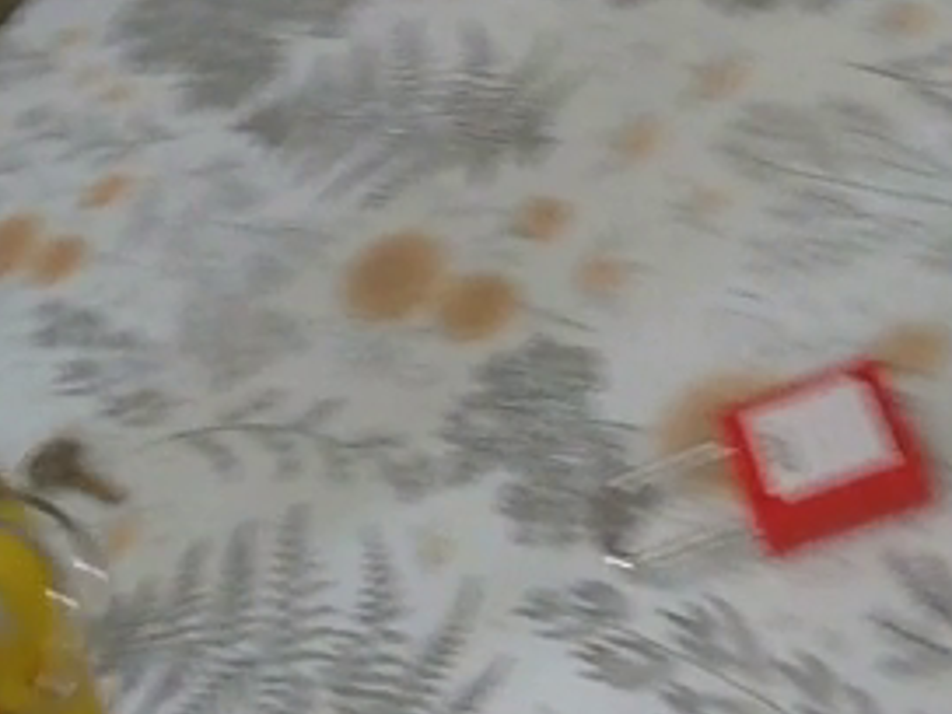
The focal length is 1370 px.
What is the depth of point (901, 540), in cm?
34.5
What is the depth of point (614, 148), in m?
0.48
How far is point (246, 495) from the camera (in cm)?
45.8
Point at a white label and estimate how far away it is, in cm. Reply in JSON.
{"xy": [820, 442], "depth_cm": 34.9}
